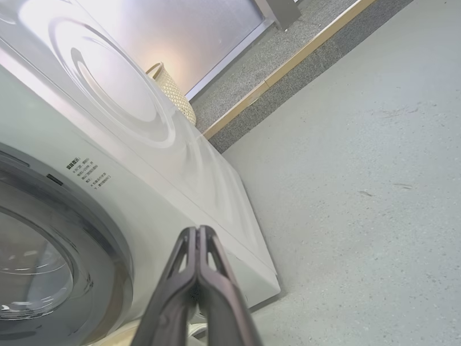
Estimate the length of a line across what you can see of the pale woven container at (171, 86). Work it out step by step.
Actual size ≈ 24.2 cm
Edge pixels: (152, 65), (195, 114)
Size in pixels = √((195 - 152)² + (114 - 65)²) = 65 px
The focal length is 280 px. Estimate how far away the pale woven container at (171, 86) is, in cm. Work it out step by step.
Depth = focal length × actual size / size in pixels = 280 × 24.2 / 65 = 104.2 cm
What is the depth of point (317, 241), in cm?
63.7
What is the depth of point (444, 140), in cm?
57.3
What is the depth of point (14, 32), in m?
0.329
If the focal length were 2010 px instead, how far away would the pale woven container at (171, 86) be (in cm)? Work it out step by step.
Depth = focal length × actual size / size in pixels = 2010 × 24.2 / 65 = 748.3 cm
